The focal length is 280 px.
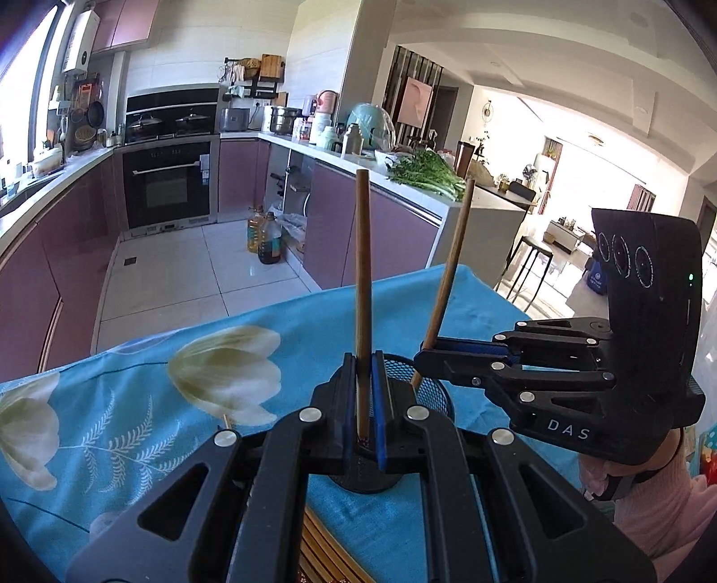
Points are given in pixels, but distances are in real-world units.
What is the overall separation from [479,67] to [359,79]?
115.77 inches

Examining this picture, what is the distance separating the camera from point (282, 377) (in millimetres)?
288

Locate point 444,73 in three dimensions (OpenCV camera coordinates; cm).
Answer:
(124.1, -322.8, 305.5)

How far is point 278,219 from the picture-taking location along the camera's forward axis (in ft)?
5.49

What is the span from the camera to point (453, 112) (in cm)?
355.3

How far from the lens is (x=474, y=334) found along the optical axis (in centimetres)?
41.9

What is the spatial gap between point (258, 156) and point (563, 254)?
452.1 centimetres

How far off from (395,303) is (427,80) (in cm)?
387.2

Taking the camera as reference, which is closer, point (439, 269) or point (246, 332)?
point (246, 332)

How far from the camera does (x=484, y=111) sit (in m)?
3.62

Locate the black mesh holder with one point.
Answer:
[429,385]

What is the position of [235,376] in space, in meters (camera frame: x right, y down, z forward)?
(-0.138, 0.095, 0.270)

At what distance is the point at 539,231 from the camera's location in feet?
13.51

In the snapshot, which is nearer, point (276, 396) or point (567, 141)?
point (276, 396)

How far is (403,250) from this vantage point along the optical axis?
872mm

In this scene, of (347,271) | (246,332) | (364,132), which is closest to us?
(246,332)

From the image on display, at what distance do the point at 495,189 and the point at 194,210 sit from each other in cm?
253.2

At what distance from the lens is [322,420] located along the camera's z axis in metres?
0.08

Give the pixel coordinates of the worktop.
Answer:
(134,403)
